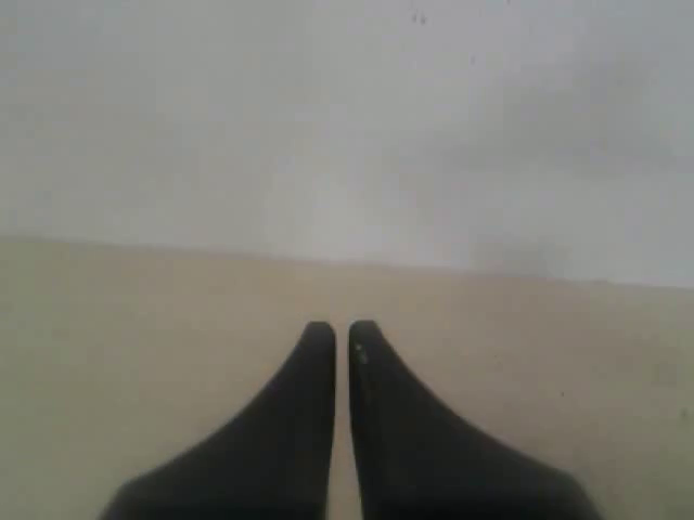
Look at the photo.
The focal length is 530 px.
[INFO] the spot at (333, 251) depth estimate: 60.9 centimetres
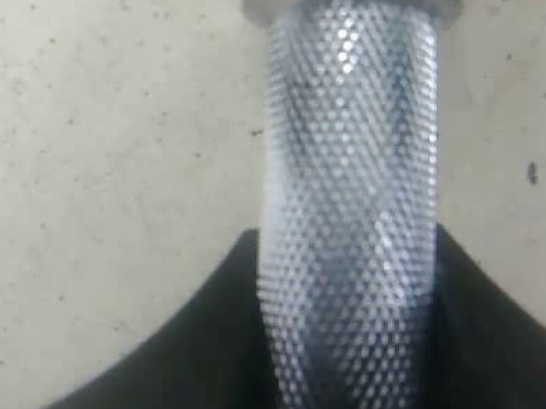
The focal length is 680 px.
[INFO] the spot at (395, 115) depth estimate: 9.6 centimetres
